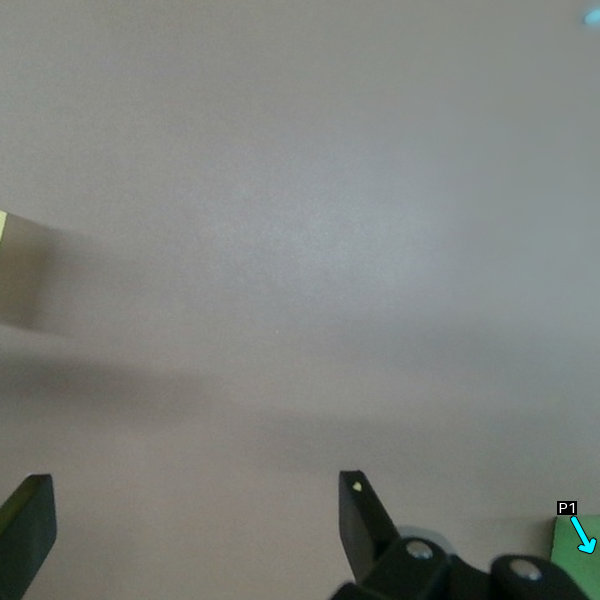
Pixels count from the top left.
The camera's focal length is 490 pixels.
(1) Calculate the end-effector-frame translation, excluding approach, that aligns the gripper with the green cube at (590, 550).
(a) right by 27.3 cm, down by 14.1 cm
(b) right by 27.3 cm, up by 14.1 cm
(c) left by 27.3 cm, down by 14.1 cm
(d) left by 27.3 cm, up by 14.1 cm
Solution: a
